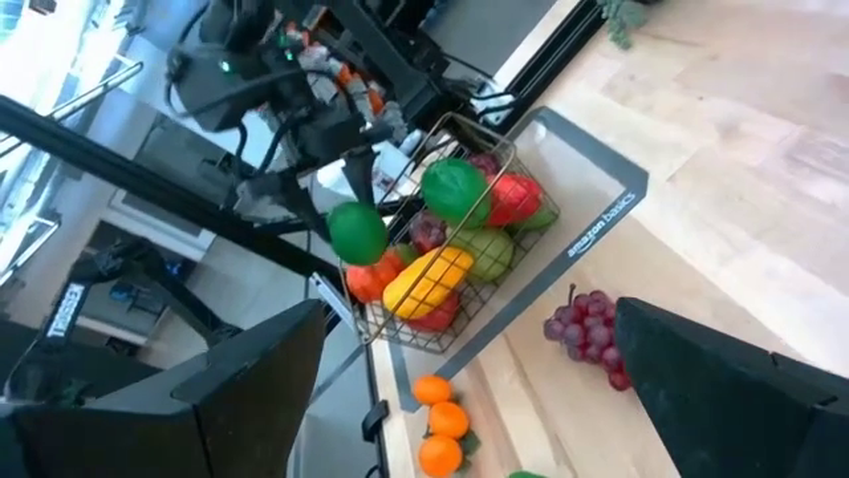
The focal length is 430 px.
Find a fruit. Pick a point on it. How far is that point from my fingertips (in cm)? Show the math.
Where the fingertips would meet: pixel (467, 315), depth ≈ 10.9 cm
Fruit: pixel (446, 417), depth ≈ 45.8 cm
Forward = object depth − fingertip depth = 45.8 − 10.9 = 34.9 cm
Right of the fingertips ≈ 1.1 cm
Down from the fingertips ≈ 16.9 cm
Distance = √(forward² + right² + down²) = √(34.9² + 1.1² + 16.9²) = 38.8 cm
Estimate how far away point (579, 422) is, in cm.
38.0
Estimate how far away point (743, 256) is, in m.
0.34
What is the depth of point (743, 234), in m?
0.35
